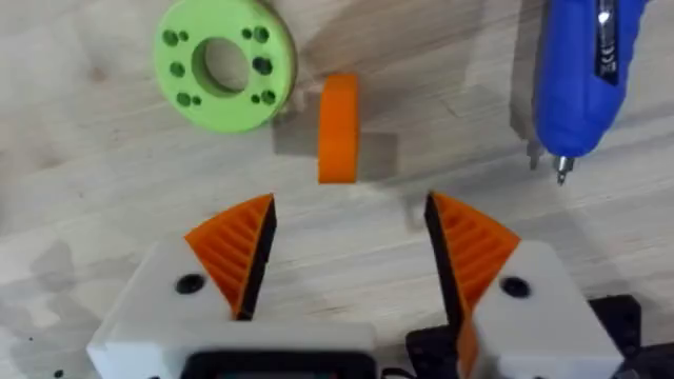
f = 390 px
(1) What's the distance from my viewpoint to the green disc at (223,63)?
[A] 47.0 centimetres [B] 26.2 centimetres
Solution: [B] 26.2 centimetres
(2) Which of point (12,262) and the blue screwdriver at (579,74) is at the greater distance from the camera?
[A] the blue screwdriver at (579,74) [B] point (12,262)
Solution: [B] point (12,262)
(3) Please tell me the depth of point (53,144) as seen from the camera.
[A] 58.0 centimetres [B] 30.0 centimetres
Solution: [B] 30.0 centimetres
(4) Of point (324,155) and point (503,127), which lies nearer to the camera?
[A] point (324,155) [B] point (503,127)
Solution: [A] point (324,155)
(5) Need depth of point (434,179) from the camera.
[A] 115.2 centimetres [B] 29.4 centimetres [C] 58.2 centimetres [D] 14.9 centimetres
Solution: [B] 29.4 centimetres
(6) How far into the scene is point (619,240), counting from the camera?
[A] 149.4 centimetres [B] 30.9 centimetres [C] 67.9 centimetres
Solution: [B] 30.9 centimetres
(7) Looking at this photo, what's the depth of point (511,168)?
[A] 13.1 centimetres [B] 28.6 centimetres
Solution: [B] 28.6 centimetres
